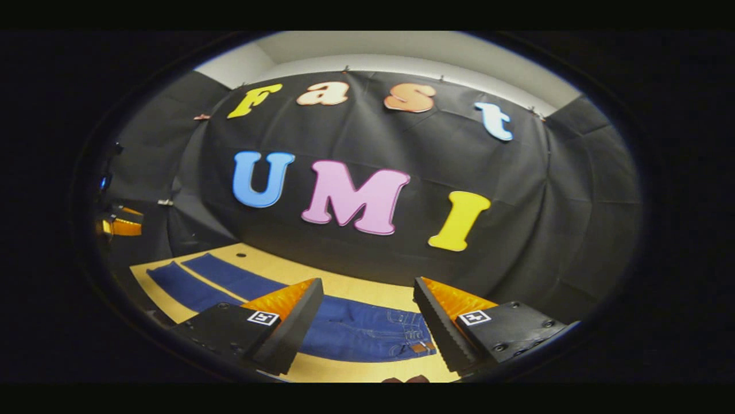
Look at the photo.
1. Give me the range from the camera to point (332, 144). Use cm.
58.6
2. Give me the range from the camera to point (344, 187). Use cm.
60.8
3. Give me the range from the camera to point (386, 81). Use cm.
53.6
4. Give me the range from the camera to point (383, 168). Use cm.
59.2
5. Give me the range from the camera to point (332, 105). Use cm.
56.2
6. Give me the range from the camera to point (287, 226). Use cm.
66.2
